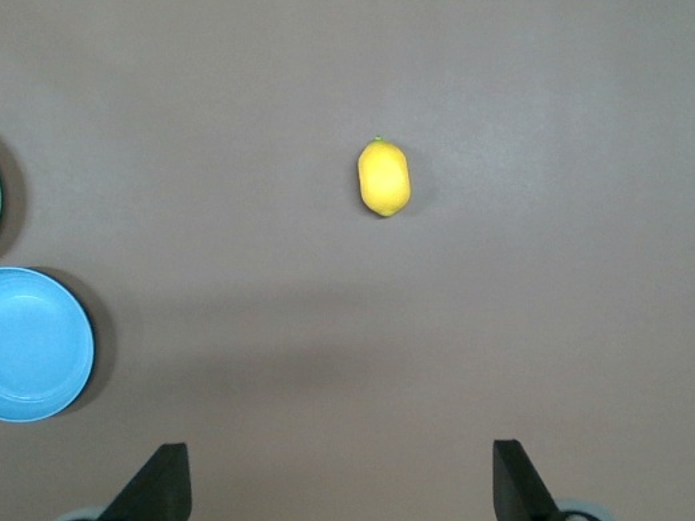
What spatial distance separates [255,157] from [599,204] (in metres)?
0.429

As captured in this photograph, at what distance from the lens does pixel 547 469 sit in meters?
0.657

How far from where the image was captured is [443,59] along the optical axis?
0.615m

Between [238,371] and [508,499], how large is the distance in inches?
22.92

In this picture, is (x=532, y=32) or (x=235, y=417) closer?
(x=532, y=32)

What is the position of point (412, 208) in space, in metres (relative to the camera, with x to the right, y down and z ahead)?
(0.081, -0.064, 0.637)

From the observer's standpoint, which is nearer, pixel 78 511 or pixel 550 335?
pixel 550 335

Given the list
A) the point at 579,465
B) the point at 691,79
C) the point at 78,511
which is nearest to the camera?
the point at 691,79

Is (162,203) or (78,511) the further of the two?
(78,511)

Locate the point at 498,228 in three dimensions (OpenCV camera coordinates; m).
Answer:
(0.187, -0.040, 0.631)

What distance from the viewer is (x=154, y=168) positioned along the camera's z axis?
2.158 ft

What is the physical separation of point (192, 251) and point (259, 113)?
191 millimetres

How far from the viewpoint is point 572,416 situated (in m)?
0.647

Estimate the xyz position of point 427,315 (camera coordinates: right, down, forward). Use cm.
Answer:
(10.2, 6.9, 64.9)

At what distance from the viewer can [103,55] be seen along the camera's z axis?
64.8 cm

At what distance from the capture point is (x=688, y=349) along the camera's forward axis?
2.056 ft

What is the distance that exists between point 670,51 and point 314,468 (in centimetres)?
68.5

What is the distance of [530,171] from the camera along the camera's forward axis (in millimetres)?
620

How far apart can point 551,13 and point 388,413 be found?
0.533 meters

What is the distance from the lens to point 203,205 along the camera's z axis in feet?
2.158

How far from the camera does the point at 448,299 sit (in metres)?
0.645

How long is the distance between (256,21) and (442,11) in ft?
0.734

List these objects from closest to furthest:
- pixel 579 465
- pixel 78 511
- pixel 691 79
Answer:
pixel 691 79
pixel 579 465
pixel 78 511
